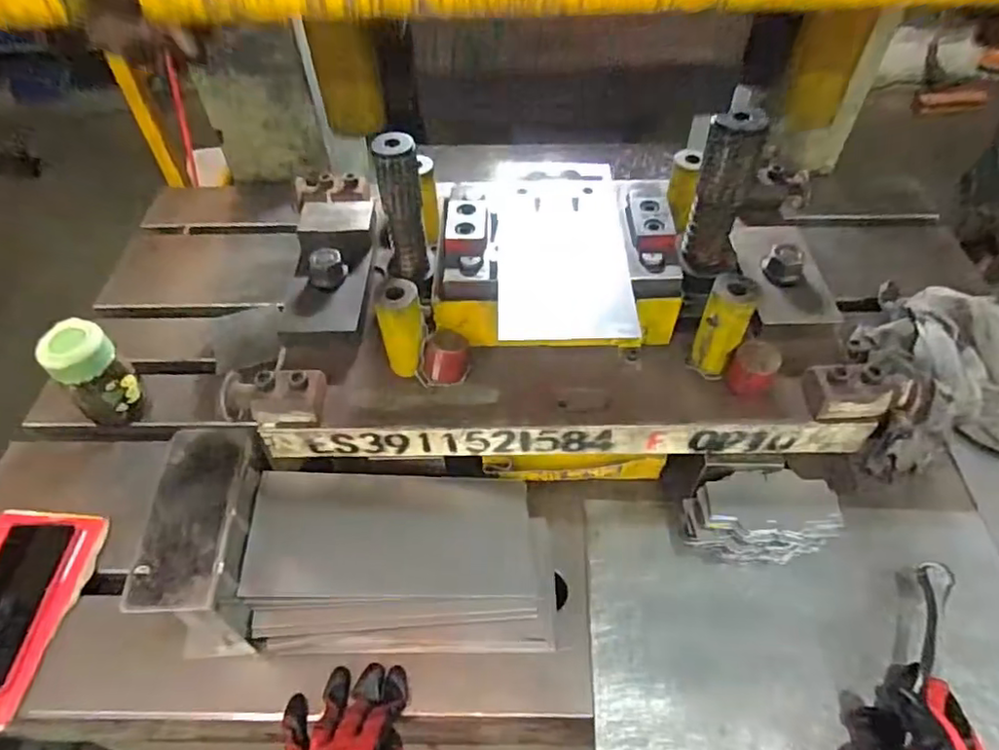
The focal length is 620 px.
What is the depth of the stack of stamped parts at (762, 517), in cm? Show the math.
Opposite edges: (682, 521), (843, 516)
Actual size ≈ 15.7 cm
Apparent size = sqrt((843 - 682)^2 + (521 - 516)^2) = 161 px
Depth = focal length * actual size / apparent size = 620 * 15.7 / 161 = 60.5 cm
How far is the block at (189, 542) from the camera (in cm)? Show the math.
Opposite edges: (193, 429), (189, 659)
Actual size ≈ 20.9 cm
Apparent size = sqrt((193 - 189)^2 + (659 - 429)^2) = 230 px
Depth = focal length * actual size / apparent size = 620 * 20.9 / 230 = 56.3 cm
